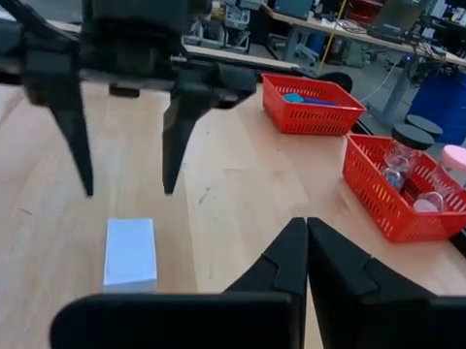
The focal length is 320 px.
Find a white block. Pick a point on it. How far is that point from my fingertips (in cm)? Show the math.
Where the fingertips would meet: pixel (305, 230), depth ≈ 10.9 cm
White block: pixel (131, 251), depth ≈ 23.0 cm
Forward = object depth - fingertip depth = 23.0 - 10.9 = 12.1 cm
Right of the fingertips ≈ -11.6 cm
Down from the fingertips ≈ 3.6 cm
Distance = √(forward² + right² + down²) = √(12.1² + (-11.6)² + 3.6²) = 17.1 cm
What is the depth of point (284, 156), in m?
0.44
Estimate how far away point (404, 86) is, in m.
2.77
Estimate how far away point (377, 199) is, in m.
0.35
